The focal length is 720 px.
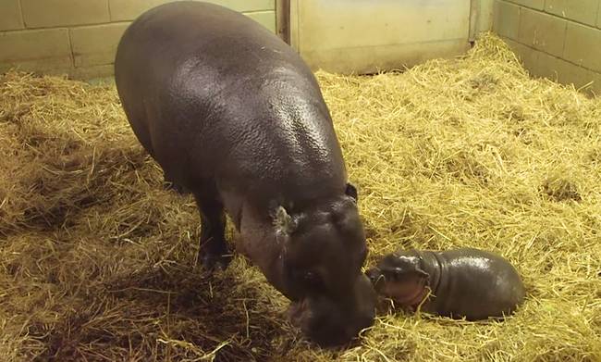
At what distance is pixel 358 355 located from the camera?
2459 mm

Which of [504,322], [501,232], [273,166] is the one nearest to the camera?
[273,166]

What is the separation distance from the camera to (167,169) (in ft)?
9.62

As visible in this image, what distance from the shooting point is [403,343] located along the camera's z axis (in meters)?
2.58

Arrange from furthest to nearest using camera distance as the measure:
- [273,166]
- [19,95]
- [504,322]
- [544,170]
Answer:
[19,95]
[544,170]
[504,322]
[273,166]

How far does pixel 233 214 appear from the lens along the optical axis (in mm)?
2518

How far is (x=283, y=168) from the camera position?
7.55ft

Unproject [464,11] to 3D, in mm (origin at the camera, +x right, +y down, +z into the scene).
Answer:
(1434, -1479, 6258)

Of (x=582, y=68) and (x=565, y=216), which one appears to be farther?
(x=582, y=68)

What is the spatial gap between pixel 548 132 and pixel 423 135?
86 cm

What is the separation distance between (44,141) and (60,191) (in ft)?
2.32

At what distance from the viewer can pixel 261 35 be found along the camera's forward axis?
9.82ft

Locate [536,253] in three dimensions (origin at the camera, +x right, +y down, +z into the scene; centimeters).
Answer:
(109, 33, 329)

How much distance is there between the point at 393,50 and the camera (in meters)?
6.16

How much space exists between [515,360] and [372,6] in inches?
158

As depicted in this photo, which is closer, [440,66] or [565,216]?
[565,216]

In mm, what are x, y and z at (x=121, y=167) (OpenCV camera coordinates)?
(-1013, -79, 4055)

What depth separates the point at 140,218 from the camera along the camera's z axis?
358cm

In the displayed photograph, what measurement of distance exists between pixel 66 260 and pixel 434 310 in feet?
5.34

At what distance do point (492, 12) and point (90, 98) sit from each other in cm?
356

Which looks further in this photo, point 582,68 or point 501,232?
point 582,68

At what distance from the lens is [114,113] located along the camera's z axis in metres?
4.91

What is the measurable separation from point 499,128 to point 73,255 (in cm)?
288
